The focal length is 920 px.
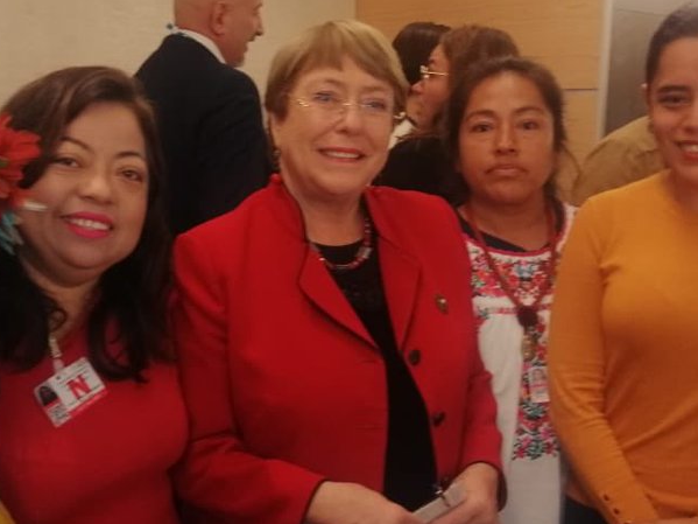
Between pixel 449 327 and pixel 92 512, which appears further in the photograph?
pixel 449 327

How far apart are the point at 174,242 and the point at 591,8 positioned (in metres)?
3.44

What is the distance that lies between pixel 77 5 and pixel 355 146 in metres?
1.72

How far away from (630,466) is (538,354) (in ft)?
0.83

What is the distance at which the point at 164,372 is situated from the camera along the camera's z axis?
4.52 ft

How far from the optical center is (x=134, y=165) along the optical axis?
1.35 metres

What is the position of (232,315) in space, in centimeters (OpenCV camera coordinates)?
(-18, 8, 140)

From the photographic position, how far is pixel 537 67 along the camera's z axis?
1.86m

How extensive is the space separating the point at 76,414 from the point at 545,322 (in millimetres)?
897

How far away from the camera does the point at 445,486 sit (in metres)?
1.52

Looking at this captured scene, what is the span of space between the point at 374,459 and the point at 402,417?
9cm

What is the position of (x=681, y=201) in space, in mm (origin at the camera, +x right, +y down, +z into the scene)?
(553, -99, 1639)

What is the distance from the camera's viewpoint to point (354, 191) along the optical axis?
151cm

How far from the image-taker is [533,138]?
179 cm

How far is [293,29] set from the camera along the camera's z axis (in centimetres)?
431

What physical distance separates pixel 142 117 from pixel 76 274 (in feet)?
0.86

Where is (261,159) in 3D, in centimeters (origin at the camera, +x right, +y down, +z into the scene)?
(-25, -29, 261)

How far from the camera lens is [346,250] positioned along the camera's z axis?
1.54 m

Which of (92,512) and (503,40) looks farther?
(503,40)

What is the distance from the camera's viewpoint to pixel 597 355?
1.64 m

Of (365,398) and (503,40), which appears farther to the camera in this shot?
(503,40)

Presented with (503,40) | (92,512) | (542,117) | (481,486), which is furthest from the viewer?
(503,40)

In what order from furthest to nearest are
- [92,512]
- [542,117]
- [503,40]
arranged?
[503,40]
[542,117]
[92,512]
